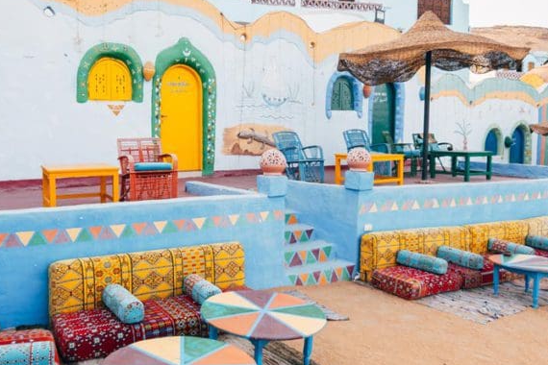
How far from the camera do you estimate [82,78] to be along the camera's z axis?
8.42 m

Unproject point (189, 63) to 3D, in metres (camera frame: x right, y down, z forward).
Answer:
(-1.58, -2.22, 9.61)

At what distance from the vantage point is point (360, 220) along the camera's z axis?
722 cm

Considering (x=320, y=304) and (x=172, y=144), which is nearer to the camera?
(x=320, y=304)

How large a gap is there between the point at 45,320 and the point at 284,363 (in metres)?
2.29

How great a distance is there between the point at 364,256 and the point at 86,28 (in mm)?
5752

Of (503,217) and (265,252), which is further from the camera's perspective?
(503,217)

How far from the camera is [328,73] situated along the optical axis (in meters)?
11.5

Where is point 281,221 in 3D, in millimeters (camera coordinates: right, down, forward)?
(76, 478, 6580)

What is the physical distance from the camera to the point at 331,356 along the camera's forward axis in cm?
486

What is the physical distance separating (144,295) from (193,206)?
45.0 inches

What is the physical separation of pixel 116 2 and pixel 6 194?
12.2 feet

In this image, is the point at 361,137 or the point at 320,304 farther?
the point at 361,137

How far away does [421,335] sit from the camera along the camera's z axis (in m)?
5.51

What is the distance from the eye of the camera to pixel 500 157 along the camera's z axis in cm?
1559

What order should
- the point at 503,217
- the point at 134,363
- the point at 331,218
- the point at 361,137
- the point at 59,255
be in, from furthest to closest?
the point at 361,137 > the point at 503,217 > the point at 331,218 > the point at 59,255 > the point at 134,363

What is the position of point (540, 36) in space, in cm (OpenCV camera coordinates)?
(1954, -1088, 4040)

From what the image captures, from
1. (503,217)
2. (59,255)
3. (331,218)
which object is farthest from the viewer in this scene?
(503,217)

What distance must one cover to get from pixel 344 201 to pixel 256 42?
4.56m

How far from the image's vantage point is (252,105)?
10.5 metres

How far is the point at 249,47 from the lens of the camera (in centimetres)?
1035

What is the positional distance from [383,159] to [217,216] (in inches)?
147

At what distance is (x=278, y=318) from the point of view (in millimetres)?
4359
